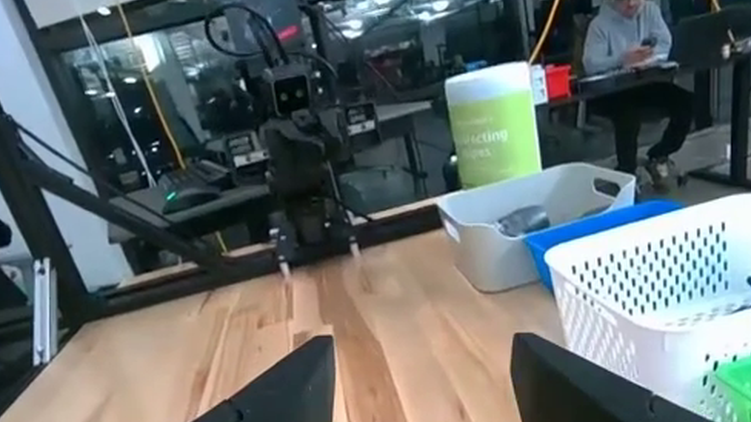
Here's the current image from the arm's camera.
Which direction, left or right, aligns the end effector with the white basket at (x=648, y=279)? -> right
What forward advance puts the fingertips level with the white basket at (x=648, y=279) in metres? Leave out the unit. -> 0.282
